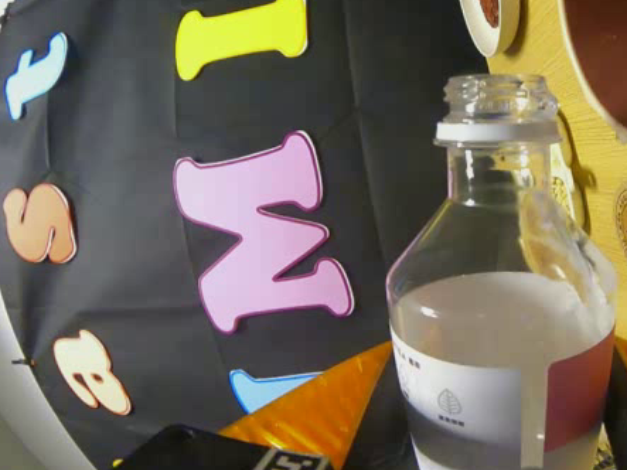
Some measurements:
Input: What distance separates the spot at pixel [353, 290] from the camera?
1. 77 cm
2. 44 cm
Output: 1
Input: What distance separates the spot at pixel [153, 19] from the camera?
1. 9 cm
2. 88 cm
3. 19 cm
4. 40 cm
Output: 2
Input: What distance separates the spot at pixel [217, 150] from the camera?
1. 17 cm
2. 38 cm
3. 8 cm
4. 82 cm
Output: 4
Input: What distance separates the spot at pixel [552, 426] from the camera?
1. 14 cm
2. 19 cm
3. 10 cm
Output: 3
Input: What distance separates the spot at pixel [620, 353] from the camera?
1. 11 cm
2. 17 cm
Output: 1
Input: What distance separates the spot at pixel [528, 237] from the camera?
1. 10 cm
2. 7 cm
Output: 1
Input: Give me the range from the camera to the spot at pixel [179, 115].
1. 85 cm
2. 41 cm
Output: 1
